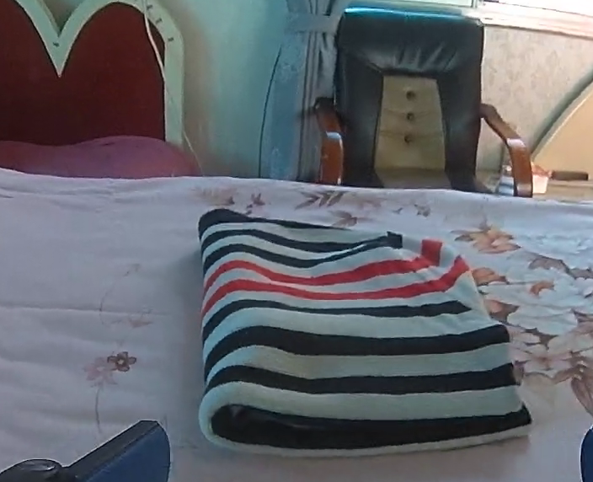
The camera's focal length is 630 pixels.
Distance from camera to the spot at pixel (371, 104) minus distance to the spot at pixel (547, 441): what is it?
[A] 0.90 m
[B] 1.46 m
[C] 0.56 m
[B]

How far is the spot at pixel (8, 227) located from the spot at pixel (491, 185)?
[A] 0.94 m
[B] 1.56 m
[B]

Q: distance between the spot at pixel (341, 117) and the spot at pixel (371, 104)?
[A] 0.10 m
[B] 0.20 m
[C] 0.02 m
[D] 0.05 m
[A]

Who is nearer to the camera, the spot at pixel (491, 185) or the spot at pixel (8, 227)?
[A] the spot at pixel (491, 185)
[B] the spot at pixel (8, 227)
[B]

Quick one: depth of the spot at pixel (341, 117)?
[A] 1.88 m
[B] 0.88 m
[A]

